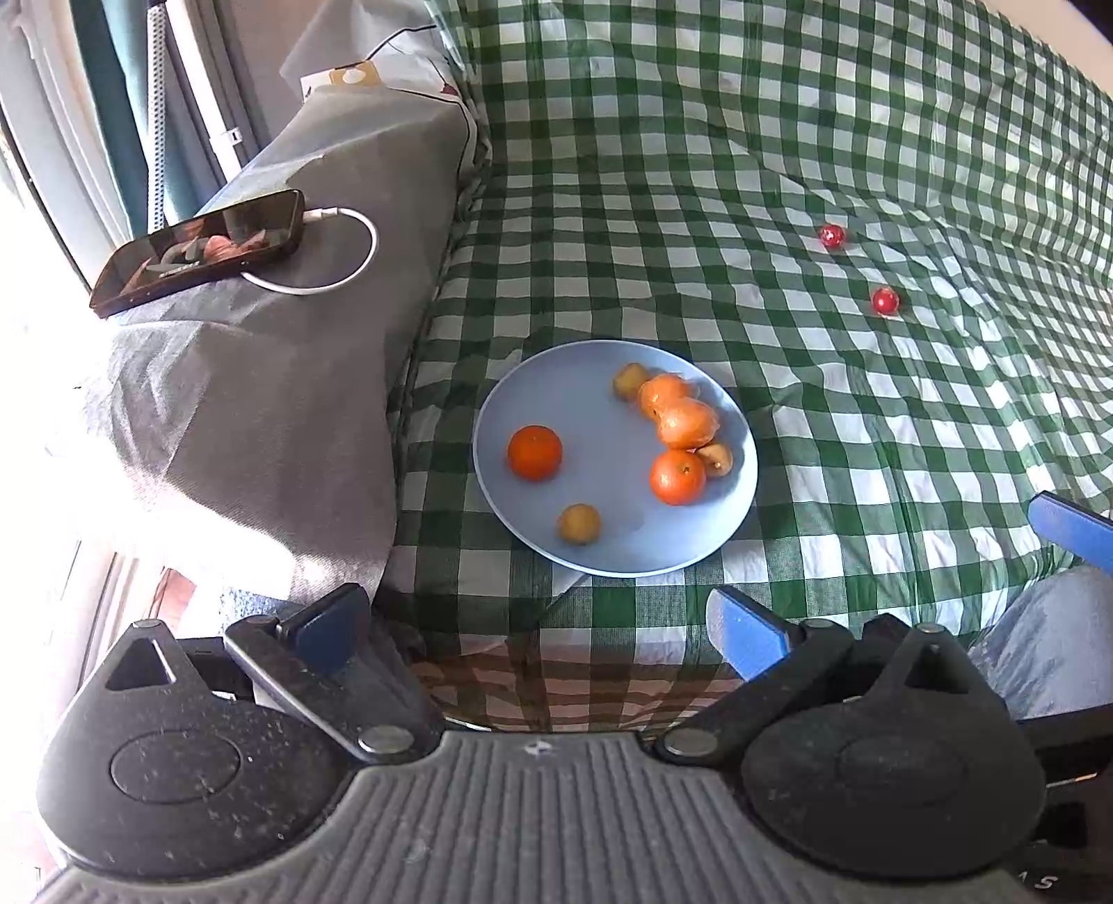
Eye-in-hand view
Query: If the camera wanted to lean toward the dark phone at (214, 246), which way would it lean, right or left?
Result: left
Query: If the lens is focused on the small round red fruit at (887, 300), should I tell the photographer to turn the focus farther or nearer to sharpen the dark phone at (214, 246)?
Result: nearer
